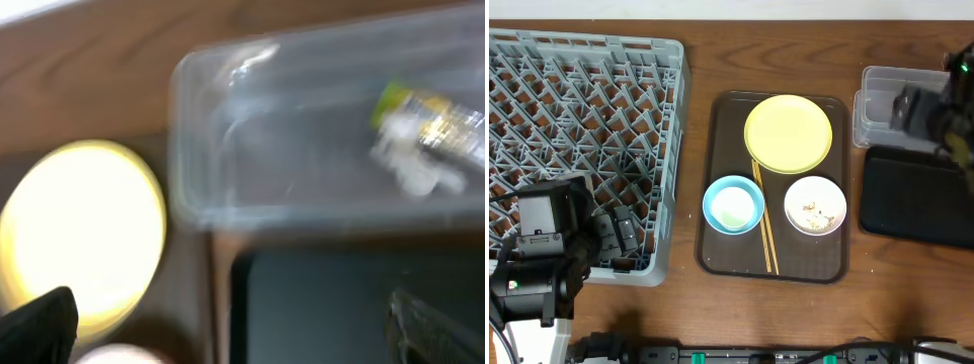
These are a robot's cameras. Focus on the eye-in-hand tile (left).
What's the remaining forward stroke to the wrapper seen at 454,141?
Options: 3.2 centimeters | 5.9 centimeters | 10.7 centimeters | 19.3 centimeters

19.3 centimeters

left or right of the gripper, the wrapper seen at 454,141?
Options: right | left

right

